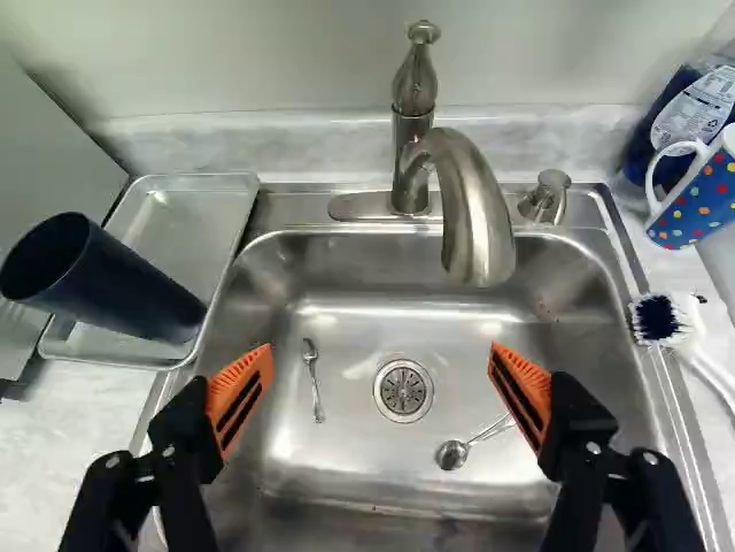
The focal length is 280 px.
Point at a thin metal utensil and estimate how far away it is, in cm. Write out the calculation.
Pixel: (453, 453)
Edge pixels: (439, 464), (504, 415)
Span in the image = √((504 − 439)² + (464 − 415)²) = 81 px
Physical span ≈ 14.2 cm
Distance = focal length × physical span / span in the image = 280 × 14.2 / 81 = 49.1 cm
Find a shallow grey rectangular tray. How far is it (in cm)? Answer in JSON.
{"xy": [182, 221], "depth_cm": 46.5}
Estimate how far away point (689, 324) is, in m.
0.281
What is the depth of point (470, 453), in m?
0.465
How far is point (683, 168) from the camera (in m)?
0.358
